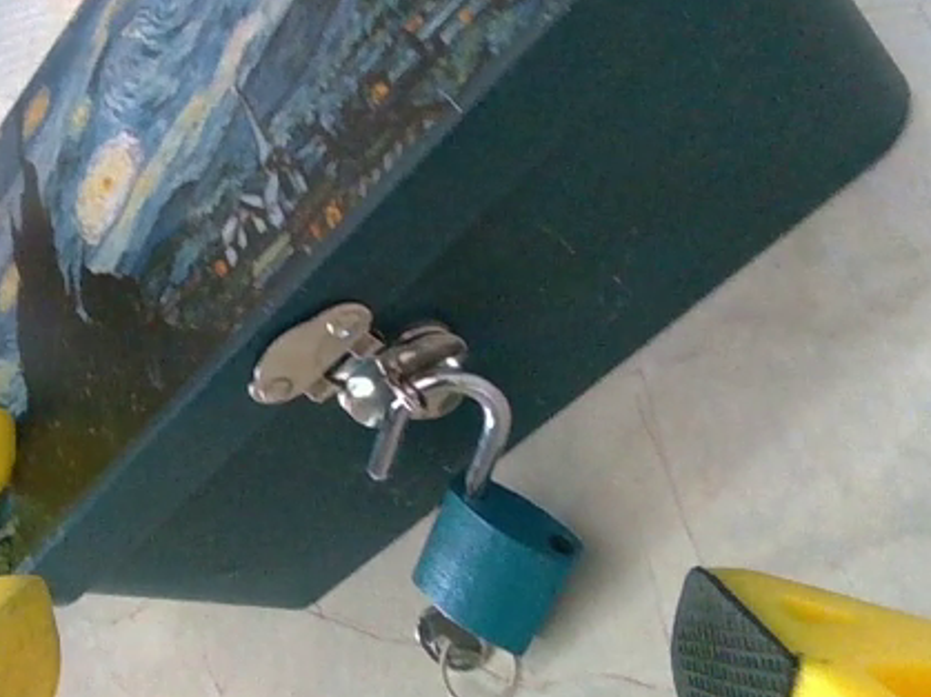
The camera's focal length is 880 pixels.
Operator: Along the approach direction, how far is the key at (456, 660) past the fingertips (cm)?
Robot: about 4.9 cm
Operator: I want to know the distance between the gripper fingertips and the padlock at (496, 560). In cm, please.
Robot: about 5.6 cm
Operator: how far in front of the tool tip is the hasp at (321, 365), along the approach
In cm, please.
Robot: about 4.1 cm
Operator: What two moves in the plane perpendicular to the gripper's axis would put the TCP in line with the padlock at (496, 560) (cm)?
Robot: right: 2.2 cm, down: 3.1 cm
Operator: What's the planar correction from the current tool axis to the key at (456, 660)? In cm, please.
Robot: right: 1.8 cm, down: 6.3 cm
